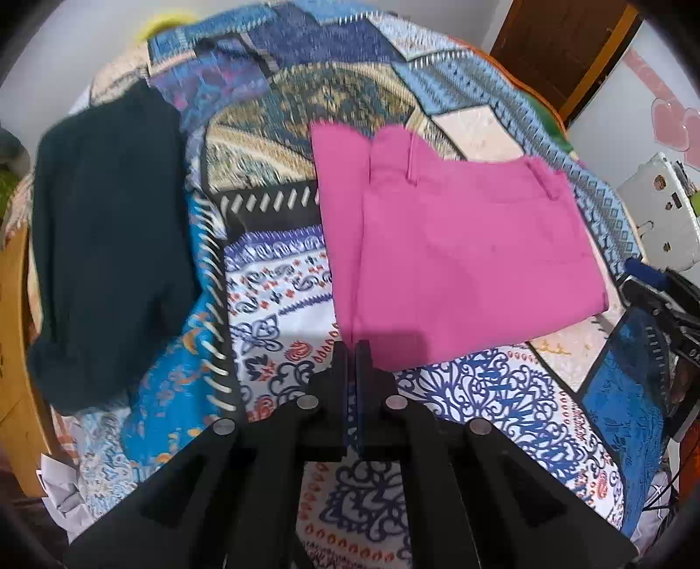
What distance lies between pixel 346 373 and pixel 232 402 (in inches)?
2.42

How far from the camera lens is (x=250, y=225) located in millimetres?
161

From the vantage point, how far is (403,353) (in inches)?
5.00

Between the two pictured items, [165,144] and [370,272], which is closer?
[370,272]

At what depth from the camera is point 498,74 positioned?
0.277 m

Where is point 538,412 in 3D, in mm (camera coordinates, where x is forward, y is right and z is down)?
(108, 102, 71)

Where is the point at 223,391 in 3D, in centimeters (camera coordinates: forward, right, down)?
(11.2, -6.2, 5.3)

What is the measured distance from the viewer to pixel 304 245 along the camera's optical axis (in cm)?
17.3

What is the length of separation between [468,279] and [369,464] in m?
0.110

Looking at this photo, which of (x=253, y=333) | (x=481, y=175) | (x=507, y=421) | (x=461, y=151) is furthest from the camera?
(x=461, y=151)

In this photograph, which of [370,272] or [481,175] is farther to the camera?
[481,175]

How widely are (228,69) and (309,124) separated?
0.875 ft

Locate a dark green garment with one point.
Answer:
[109, 236]

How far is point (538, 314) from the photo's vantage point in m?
0.142

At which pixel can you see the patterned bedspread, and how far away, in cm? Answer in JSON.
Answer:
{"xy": [271, 280], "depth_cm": 15.5}

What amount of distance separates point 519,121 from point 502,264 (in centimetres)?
26.1

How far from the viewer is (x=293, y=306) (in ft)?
0.491

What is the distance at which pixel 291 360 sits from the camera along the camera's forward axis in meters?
0.127

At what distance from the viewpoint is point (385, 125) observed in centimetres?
22.5
